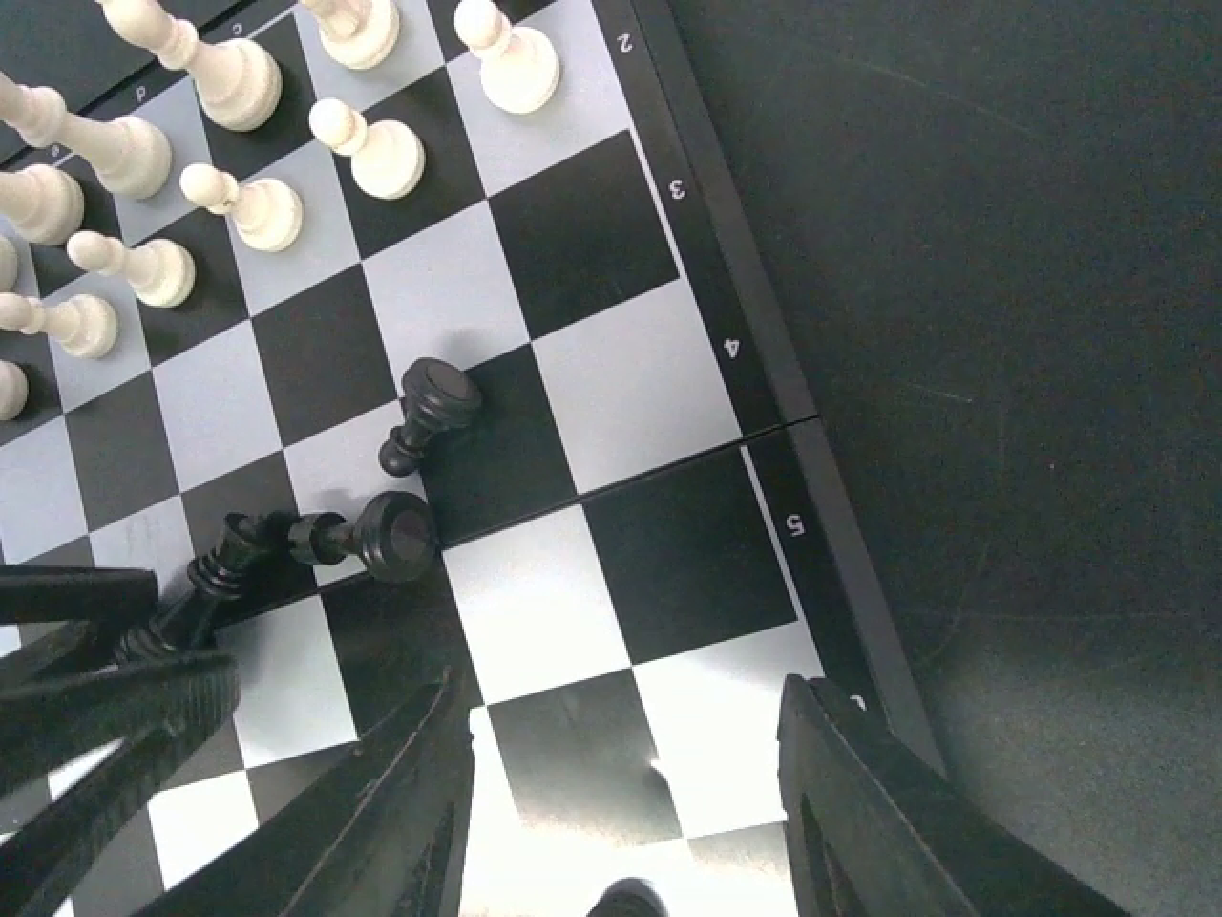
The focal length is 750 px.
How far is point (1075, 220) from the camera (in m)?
0.130
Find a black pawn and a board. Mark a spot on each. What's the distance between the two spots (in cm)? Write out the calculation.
Black pawn: pixel (443, 400), depth ~ 13.8 cm
Board: pixel (631, 587), depth ~ 13.8 cm
Difference in the image plane ~ 4.9 cm
Depth difference = 13.8 - 13.8 = 0.0 cm
Total distance = sqrt(difference in the image plane**2 + depth difference**2) = sqrt(4.9**2 + 0.0**2) = 4.9 cm
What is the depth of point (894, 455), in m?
0.138
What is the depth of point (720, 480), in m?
0.133
